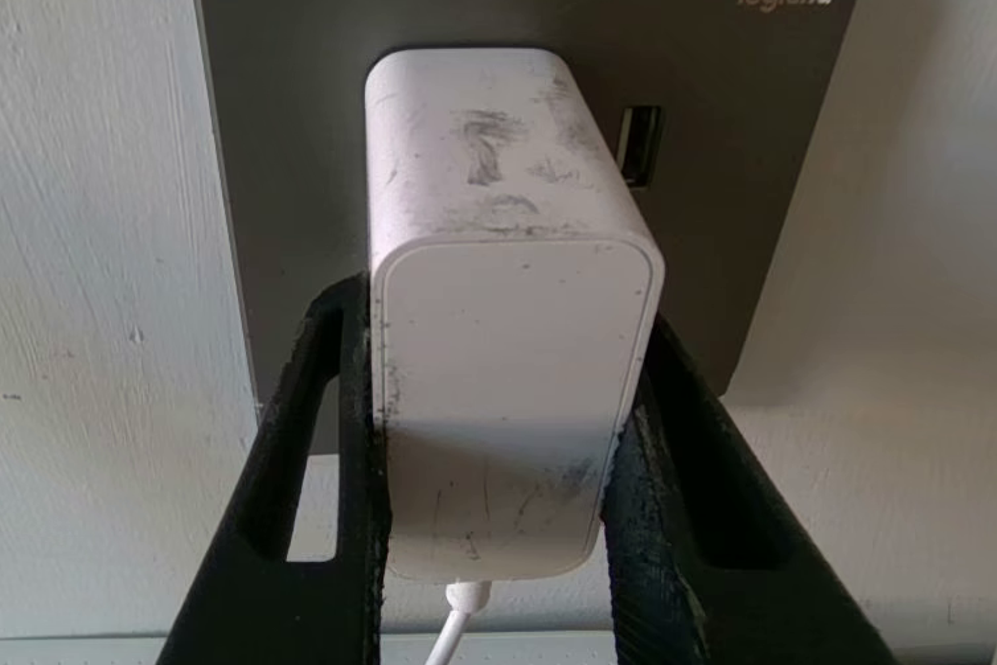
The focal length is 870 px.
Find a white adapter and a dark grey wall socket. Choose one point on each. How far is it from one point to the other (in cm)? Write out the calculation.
White adapter: pixel (516, 255), depth ≈ 8.6 cm
Dark grey wall socket: pixel (692, 28), depth ≈ 11.6 cm
Offset in the image plane ≈ 4.3 cm
Depth offset = 11.6 − 8.6 = 3.0 cm
Distance = √(offset in the image plane² + depth offset²) = √(4.3² + 3.0²) = 5.2 cm
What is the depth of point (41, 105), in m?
0.125
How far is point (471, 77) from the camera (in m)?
0.110
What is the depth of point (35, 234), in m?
0.139
